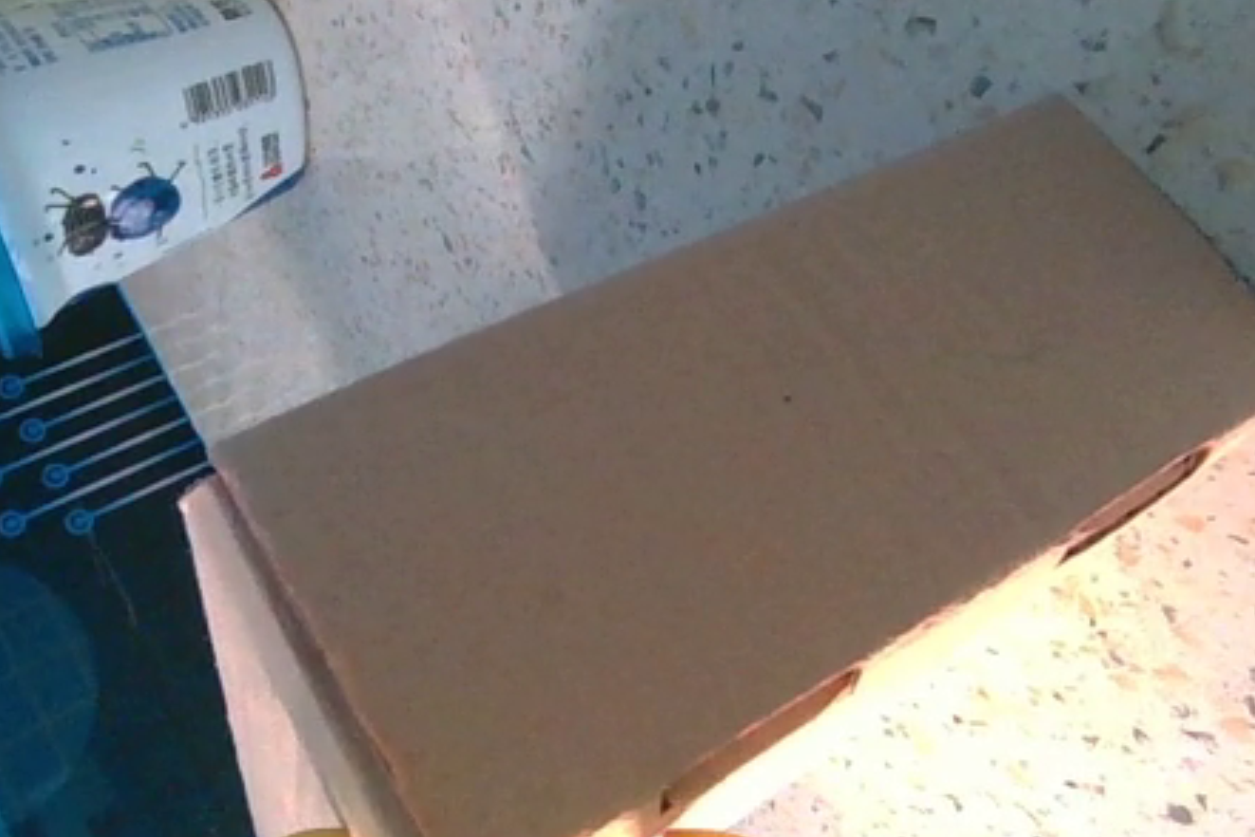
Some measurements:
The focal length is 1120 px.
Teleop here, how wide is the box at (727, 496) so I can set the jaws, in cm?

about 3.9 centimetres

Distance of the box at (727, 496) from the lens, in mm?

about 90 millimetres

